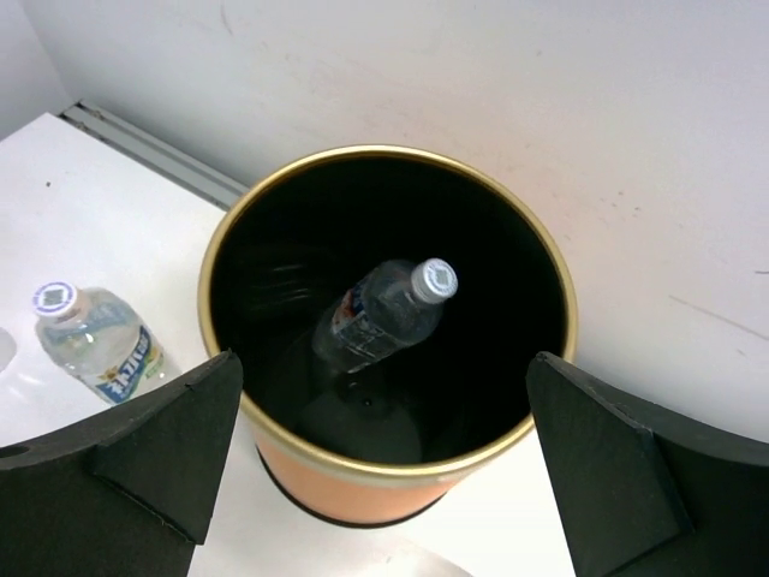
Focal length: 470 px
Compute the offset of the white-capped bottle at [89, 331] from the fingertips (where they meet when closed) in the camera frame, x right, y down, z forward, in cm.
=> (-21.8, 0.5, 19.1)
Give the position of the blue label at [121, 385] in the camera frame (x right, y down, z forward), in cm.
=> (-22.5, 7.5, 38.9)
